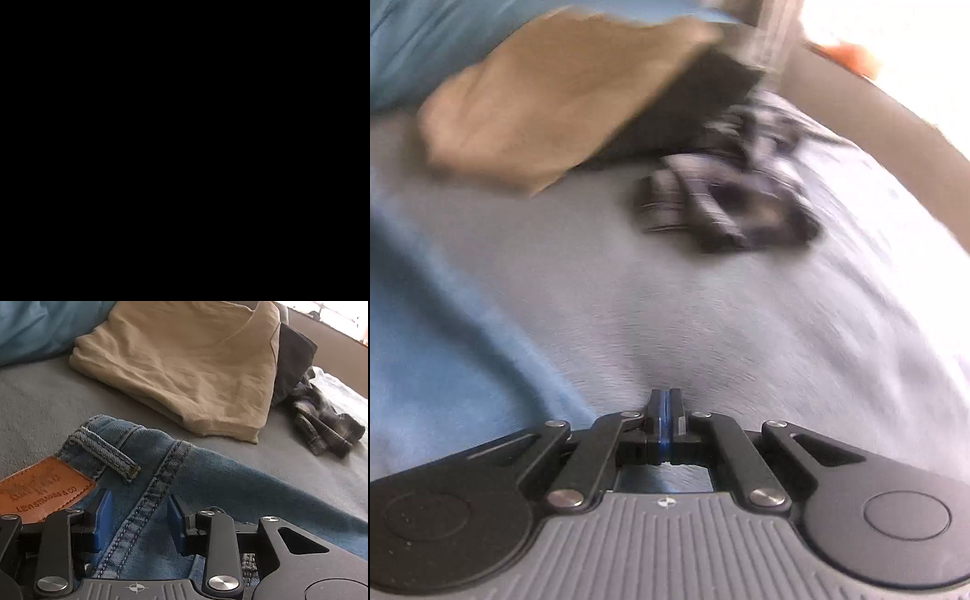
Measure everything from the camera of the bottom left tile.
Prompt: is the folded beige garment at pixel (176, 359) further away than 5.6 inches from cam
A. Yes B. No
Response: A

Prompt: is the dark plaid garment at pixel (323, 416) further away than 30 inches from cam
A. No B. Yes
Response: A

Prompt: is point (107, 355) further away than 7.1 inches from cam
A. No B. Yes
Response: B

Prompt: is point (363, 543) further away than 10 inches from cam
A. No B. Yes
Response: A

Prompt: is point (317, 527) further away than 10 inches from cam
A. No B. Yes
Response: A

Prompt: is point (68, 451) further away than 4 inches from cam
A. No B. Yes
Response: B

